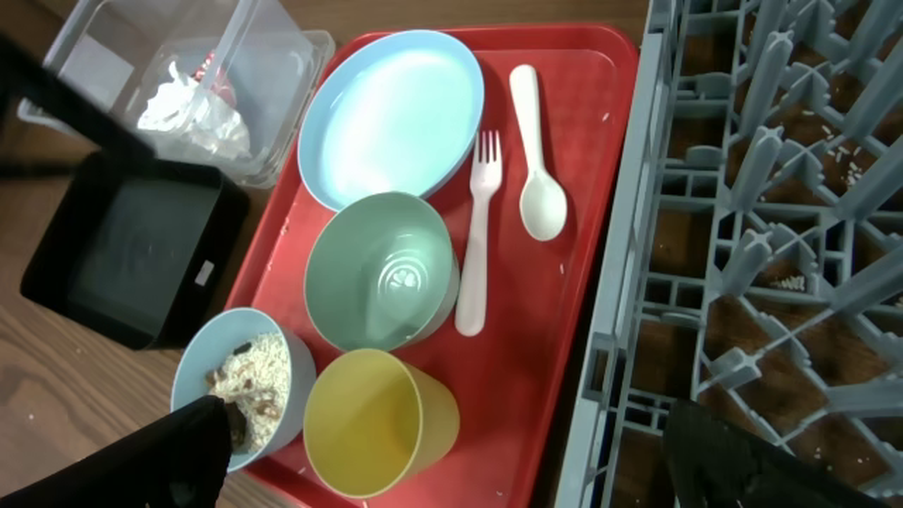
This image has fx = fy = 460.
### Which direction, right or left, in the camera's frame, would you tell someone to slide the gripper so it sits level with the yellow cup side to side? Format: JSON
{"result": "left"}

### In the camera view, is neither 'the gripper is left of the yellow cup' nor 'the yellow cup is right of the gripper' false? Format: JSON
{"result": "no"}

